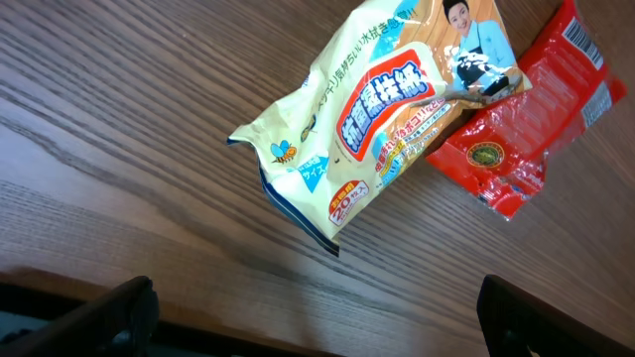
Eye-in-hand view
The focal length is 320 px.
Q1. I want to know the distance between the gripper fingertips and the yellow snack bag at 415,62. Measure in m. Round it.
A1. Approximately 0.17 m.

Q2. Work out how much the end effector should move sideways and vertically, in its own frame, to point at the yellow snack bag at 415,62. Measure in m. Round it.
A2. 0.06 m to the right and 0.05 m up.

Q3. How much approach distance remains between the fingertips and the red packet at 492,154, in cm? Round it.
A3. Approximately 18 cm.

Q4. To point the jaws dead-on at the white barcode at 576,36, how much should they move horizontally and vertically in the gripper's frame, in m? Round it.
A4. 0.20 m to the right and 0.06 m up.

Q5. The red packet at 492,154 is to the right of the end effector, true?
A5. Yes.

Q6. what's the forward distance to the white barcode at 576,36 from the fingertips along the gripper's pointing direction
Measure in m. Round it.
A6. Approximately 0.20 m.

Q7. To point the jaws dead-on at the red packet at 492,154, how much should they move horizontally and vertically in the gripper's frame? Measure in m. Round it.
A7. 0.15 m to the right and 0.03 m down.

